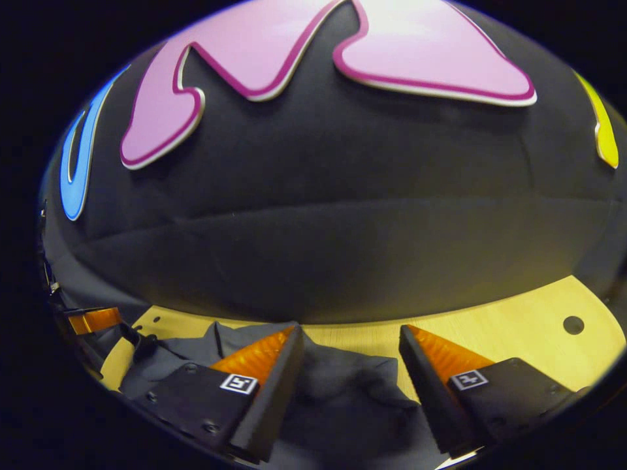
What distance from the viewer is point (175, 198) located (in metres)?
0.167

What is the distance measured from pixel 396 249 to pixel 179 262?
25.2 cm

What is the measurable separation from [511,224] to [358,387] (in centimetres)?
27.1

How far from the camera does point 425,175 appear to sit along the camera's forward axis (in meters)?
0.128

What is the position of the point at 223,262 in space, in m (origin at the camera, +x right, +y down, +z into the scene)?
(-0.099, 0.032, 0.215)

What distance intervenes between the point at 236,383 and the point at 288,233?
0.135 metres

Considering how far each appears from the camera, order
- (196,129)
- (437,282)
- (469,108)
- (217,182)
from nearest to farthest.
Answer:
(469,108) → (196,129) → (217,182) → (437,282)

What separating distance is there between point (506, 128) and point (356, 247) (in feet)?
0.569

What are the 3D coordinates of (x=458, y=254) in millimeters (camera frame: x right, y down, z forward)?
(141, 21, 170)

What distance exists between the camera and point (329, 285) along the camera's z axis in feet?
0.726

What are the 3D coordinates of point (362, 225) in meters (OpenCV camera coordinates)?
(0.039, -0.009, 0.163)

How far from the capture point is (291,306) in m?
0.263

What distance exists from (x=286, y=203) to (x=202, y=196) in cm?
7.7

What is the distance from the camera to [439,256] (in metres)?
0.176

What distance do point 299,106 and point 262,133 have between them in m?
0.032

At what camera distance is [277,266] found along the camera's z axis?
0.684 ft

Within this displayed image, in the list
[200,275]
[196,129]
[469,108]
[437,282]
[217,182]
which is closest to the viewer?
[469,108]

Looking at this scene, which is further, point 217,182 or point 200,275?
point 200,275

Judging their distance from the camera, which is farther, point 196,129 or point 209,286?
point 209,286

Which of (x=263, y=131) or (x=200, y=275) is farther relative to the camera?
(x=200, y=275)

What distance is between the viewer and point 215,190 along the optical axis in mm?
158

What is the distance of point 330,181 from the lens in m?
0.143

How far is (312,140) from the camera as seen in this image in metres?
0.125
